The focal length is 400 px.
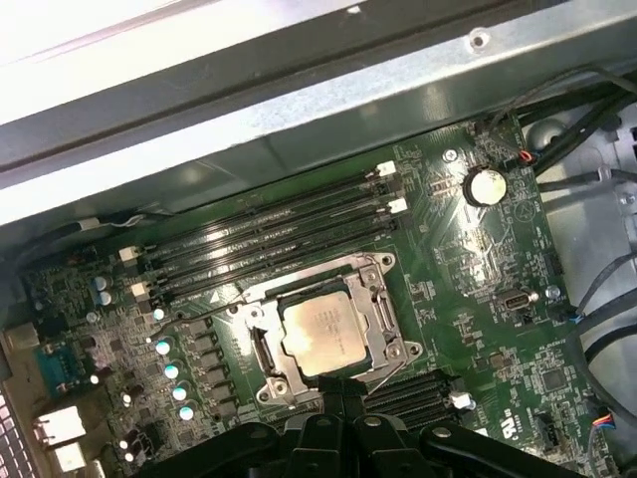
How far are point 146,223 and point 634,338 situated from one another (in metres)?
0.31

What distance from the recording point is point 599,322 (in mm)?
196

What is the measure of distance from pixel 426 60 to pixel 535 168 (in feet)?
0.64

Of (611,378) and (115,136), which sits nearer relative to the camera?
(115,136)

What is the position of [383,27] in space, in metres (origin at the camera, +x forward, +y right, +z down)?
(0.077, 0.013, -0.042)

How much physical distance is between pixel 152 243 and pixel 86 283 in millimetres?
49

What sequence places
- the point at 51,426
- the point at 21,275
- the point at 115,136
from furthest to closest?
the point at 21,275 → the point at 51,426 → the point at 115,136

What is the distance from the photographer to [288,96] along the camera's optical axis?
79 millimetres

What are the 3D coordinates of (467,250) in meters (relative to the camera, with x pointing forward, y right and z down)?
(0.231, 0.087, 0.004)

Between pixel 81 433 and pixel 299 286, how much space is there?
0.14 metres

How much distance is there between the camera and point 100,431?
0.752 feet

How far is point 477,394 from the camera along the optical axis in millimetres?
237

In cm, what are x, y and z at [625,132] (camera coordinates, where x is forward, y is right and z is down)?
(23.3, 18.4, -6.6)

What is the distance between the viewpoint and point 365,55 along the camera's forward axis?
78 mm

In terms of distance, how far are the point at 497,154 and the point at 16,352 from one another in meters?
0.29

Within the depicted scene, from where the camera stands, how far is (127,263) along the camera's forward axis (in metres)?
0.23

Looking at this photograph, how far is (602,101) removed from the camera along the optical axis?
23.1cm

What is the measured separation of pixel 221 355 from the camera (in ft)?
0.77

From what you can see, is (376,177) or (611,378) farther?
(611,378)

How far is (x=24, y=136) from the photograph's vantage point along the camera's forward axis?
7.8 centimetres

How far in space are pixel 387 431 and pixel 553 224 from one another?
19.6 cm

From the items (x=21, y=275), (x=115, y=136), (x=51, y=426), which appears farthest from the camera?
(x=21, y=275)

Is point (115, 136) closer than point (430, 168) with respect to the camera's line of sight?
Yes
